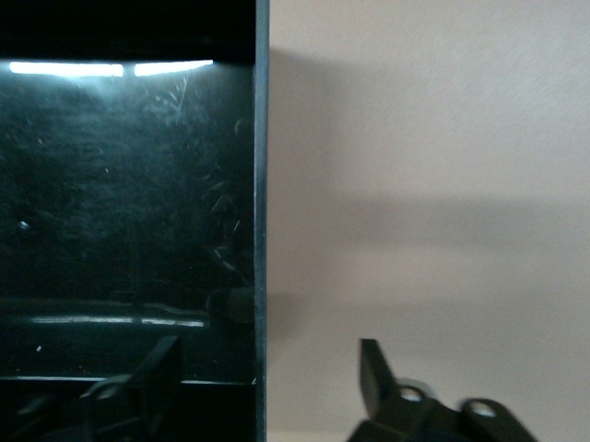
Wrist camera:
- checking depth order, the spot at (72, 366) or the spot at (320, 46) nearer the camera?
= spot at (320, 46)
- Need depth of the spot at (510, 316) from the camera. Give it in m. Leave out the unit.
= 0.239
- How far away from the viewer does the spot at (368, 155) sit? Give it in m. Leave out the unit.
= 0.213
- What's the camera depth reading for the spot at (457, 58)? Give it in m. Leave out the unit.
= 0.200
- The spot at (128, 224) — depth? Give it in m. Leave out the unit.
= 0.222
- Please determine how far apart the spot at (510, 316) and the spot at (72, 366) are. Give it in m. Leave out the unit.
= 0.303
- distance from camera to the spot at (202, 180)? Give it in m. Leave out the unit.
= 0.216
